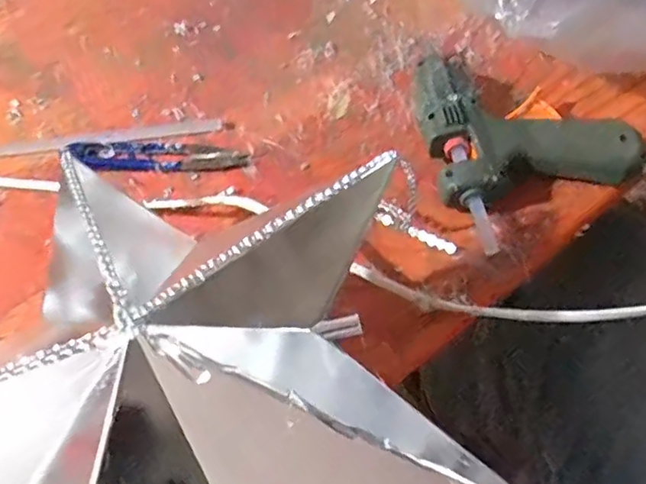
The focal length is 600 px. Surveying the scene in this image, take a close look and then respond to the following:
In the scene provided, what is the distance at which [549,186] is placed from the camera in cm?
33.8

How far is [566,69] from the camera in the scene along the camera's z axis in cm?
37.9

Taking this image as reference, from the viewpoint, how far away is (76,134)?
1.297 feet

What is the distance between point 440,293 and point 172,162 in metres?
0.183

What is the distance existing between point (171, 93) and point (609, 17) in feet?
0.900

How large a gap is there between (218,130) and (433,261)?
164 millimetres

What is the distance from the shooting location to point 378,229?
0.336 m

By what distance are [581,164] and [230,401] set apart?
24.4 centimetres

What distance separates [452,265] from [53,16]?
0.367 m

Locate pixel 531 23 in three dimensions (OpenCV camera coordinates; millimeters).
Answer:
(112, -118, 323)

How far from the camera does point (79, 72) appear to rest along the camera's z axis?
43.1 centimetres

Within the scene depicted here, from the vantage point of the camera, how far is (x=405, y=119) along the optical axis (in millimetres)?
376

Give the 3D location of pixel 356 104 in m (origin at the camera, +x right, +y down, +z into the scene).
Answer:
(0.022, -0.089, 0.389)

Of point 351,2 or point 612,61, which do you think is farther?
point 351,2

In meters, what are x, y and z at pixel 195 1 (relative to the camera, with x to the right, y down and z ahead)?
(-0.099, -0.187, 0.466)

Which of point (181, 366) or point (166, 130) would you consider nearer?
point (181, 366)

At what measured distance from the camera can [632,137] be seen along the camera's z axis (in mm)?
326

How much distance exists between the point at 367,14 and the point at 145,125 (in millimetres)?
178

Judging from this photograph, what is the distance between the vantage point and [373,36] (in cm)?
42.1

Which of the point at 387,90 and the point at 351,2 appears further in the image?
the point at 351,2

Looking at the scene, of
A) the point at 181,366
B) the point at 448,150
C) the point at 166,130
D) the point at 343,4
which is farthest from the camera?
the point at 343,4

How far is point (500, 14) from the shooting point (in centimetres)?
33.3

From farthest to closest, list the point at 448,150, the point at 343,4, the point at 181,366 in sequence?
the point at 343,4
the point at 448,150
the point at 181,366
